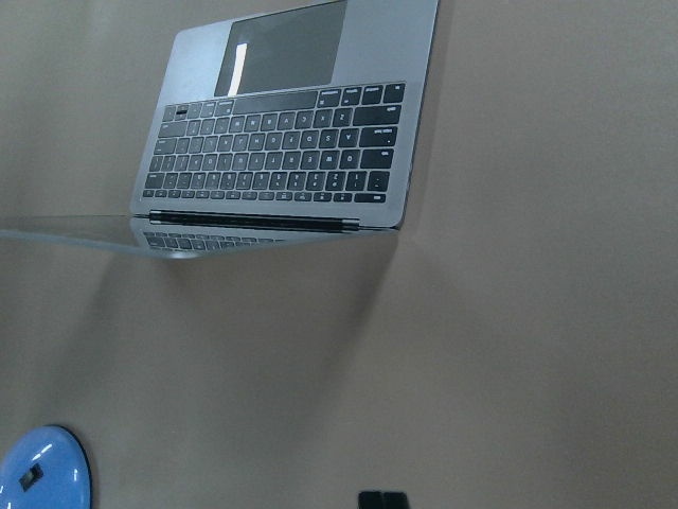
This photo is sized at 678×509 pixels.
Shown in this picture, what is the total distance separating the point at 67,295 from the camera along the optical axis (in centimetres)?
53.6

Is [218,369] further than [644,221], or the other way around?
[218,369]

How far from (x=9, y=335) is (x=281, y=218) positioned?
392 millimetres

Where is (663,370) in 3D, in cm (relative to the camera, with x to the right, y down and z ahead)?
(18.0, 6.5, 27.1)

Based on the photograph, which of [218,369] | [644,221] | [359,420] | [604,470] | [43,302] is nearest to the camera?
[604,470]

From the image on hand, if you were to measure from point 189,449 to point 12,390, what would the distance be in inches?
10.70

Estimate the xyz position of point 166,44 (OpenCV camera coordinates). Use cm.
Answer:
(-19.9, -24.0, 56.2)

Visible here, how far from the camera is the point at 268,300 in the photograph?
0.408 m

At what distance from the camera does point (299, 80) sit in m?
0.438

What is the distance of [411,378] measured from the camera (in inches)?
13.23

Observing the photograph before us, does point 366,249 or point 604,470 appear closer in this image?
point 604,470

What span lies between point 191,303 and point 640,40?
15.83 inches

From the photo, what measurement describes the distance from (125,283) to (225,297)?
13.3 cm

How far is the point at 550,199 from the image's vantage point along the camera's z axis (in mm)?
322

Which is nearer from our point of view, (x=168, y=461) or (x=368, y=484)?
(x=368, y=484)

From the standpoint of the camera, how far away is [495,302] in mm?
322

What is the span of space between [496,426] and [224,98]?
14.88 inches

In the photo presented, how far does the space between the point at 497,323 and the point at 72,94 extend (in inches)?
23.73

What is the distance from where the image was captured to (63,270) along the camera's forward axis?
21.64 inches

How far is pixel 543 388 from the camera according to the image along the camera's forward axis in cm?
29.7

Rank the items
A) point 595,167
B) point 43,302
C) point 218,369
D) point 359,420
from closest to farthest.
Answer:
point 595,167
point 359,420
point 218,369
point 43,302

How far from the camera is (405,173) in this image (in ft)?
1.202

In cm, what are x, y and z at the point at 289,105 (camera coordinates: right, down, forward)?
(-4.5, -13.1, 43.6)
